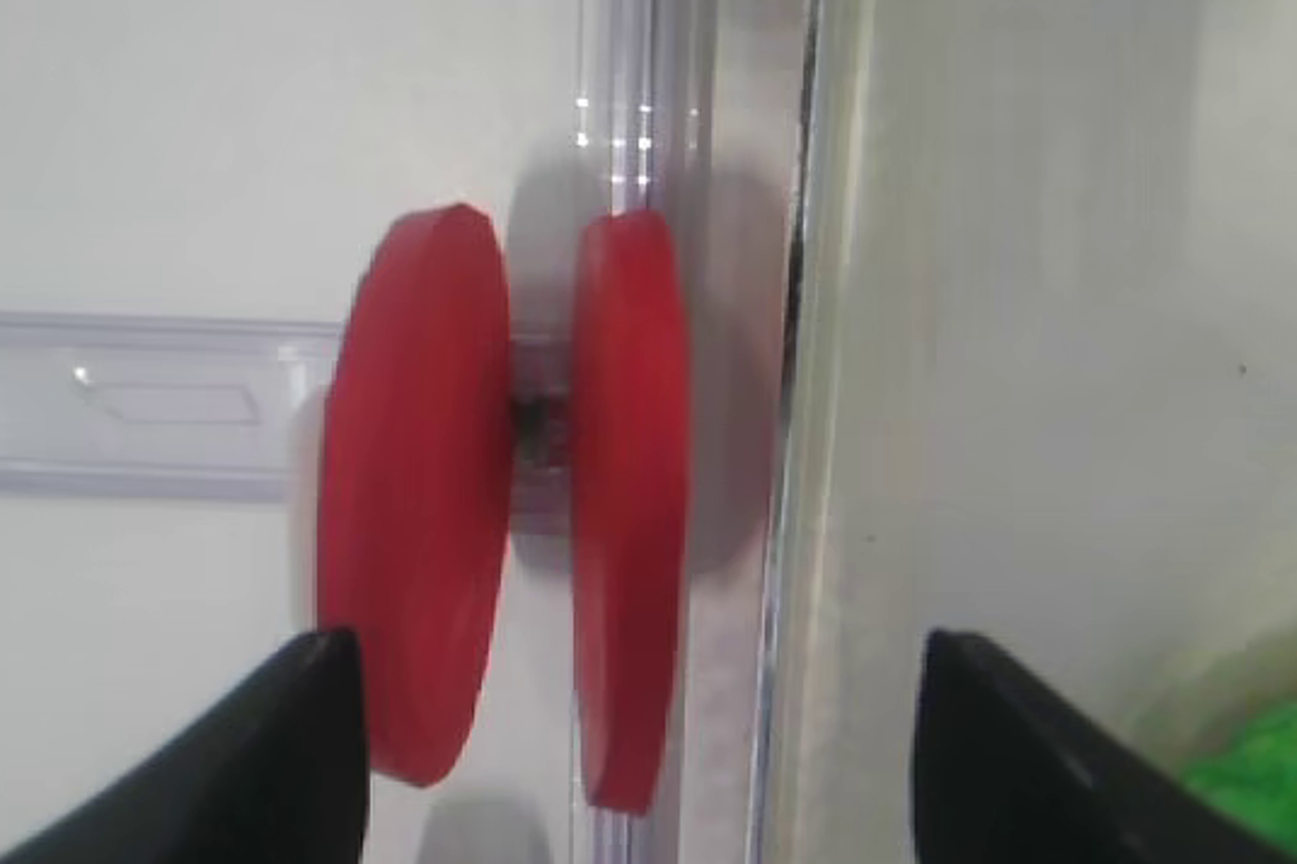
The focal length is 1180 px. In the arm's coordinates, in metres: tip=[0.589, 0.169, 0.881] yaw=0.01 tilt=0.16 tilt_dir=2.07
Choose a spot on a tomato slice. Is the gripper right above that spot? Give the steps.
Tomato slice: pixel (419, 434)
Where the gripper would land: (646, 627)
Gap right in the picture ≈ -0.027 m
Gap up in the picture ≈ 0.019 m
Picture right, in the arm's axes = (cos(yaw), sin(yaw)) = (cos(0.01), sin(0.01)) = (1.000, 0.010)
Picture up, in the arm's axes = (-sin(yaw), cos(yaw)) = (-0.010, 1.000)
Move = gap right · picture right + gap up · picture up = -0.027 · (1.000, 0.010) + 0.019 · (-0.010, 1.000) = (-0.027, 0.019) m
New position = tip + move = (0.589, 0.169) + (-0.027, 0.019) = (0.562, 0.188) m
Length of the move = √((-0.027)² + 0.019²) = 0.033 m
Lined up (within 0.02 m)? 0.033 ≥ 0.02, so no
